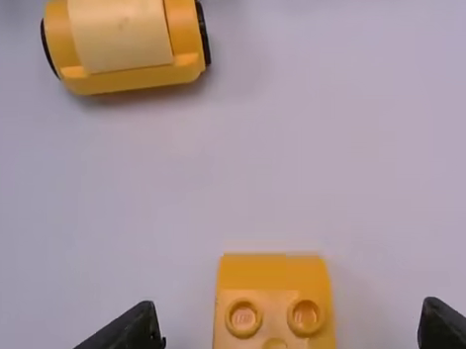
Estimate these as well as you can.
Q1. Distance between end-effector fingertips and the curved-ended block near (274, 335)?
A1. 0.5 cm

